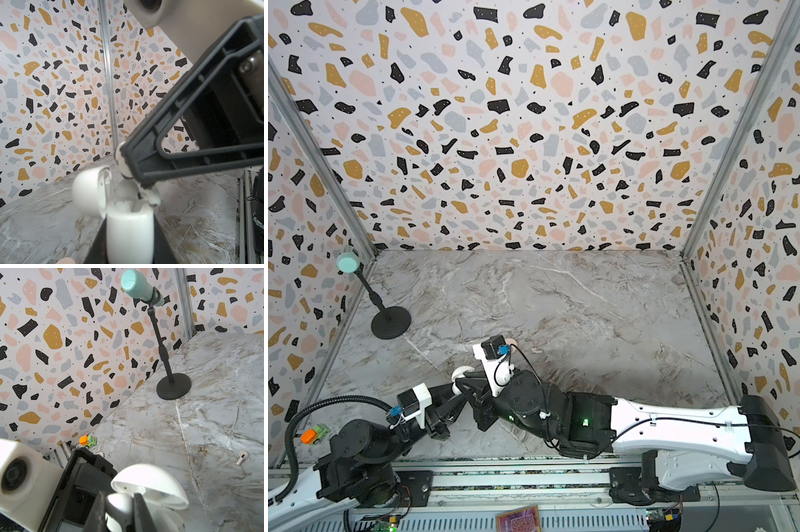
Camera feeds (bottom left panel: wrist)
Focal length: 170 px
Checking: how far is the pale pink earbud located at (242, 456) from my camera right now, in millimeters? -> Around 361 mm.
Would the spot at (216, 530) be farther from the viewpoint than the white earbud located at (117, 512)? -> Yes.
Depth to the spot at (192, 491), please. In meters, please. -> Around 0.361 m.
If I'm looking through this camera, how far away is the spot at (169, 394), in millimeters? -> Around 568 mm.
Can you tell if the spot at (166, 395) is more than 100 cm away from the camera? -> No.
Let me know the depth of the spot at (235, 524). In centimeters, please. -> Around 30.1 cm.
